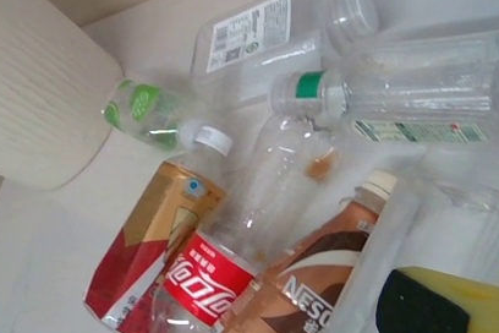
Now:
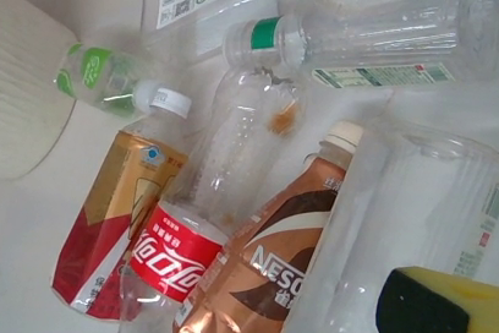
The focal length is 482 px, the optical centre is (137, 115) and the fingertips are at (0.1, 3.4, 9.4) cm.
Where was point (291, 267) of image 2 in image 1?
[321, 299]
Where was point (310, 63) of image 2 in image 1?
[350, 114]
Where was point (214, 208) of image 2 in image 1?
[247, 243]
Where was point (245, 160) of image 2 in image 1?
[280, 200]
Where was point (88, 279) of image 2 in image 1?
[121, 297]
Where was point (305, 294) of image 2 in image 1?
[332, 326]
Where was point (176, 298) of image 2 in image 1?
[206, 321]
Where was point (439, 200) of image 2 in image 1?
[466, 246]
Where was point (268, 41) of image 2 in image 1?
[312, 91]
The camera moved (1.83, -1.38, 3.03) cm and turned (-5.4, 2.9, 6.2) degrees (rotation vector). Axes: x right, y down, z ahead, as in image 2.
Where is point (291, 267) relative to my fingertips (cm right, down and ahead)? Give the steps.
Match in image 1: (321, 299)
Lens distortion: small
Corrected for the turn = (321, 299) rotated by (5.4, -2.9, -6.2) degrees = (304, 227)
Parallax in y = 227 - 267 = -40 px
Pixels from centre = 227 - 115 = 112 px
Depth = (focal length * move down - pixels from centre * move ahead) / parallax = (482 * (-1.38) - 112 * 3.03) / (-40) = (-665.16 - 339.36) / (-40) = -1004.52 / (-40) = 25.1 cm
Right of the camera ~ 8.1 cm
Down from the camera ~ 8.0 cm
From the fingertips = (right, down, depth) - fingertips = (8.1, 8.0, 25.1) - (0.1, 3.4, 9.4) = (8.0, 4.6, 15.7) cm
Would closing now pinch that exact spot? no
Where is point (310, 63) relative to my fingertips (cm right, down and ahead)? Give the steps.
Match in image 1: (350, 114)
Lens distortion: small
Corrected for the turn = (350, 114) rotated by (5.4, -2.9, -6.2) degrees = (319, 48)
Parallax in y = 48 - 63 = -15 px
Pixels from centre = 48 - 115 = -67 px
Depth = (focal length * move down - pixels from centre * move ahead) / parallax = (482 * (-1.38) - (-67) * 3.03) / (-15) = (-665.16 - (-203.01)) / (-15) = -462.15 / (-15) = 30.8 cm
Right of the camera = (x - centre x) * depth / focal length = (310 - 137) * 30.8 / 482 = 11.1 cm
Down from the camera = (y - centre y) * depth / focal length = (63 - 115) * 30.8 / 482 = -3.3 cm
From the fingertips = (right, down, depth) - fingertips = (11.1, -3.3, 30.8) - (0.1, 3.4, 9.4) = (11.0, -6.7, 21.4) cm
Would closing now pinch that exact spot? no
